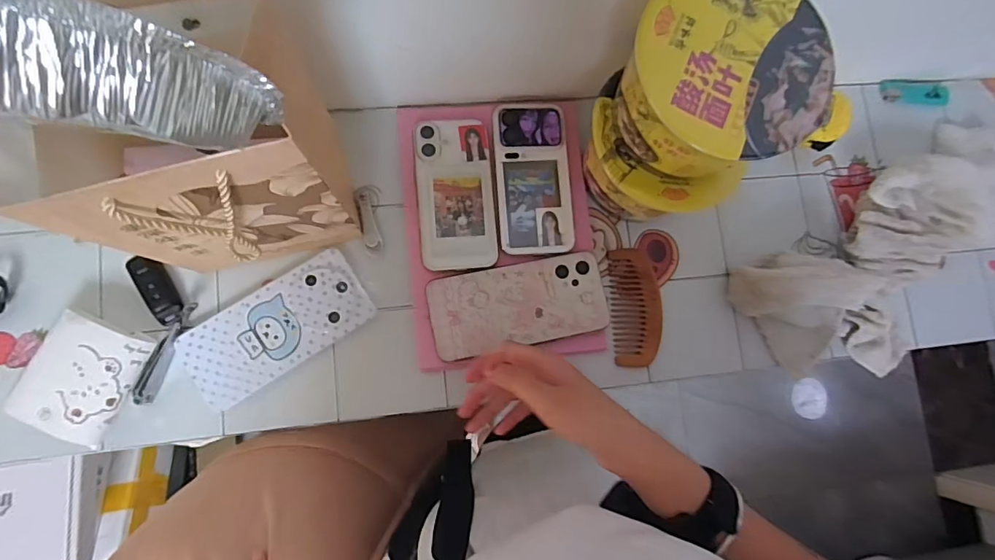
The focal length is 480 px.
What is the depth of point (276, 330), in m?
0.430
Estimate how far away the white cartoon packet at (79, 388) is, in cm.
40.4
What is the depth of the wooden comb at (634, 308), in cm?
47.4
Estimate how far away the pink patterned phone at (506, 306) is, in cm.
44.5
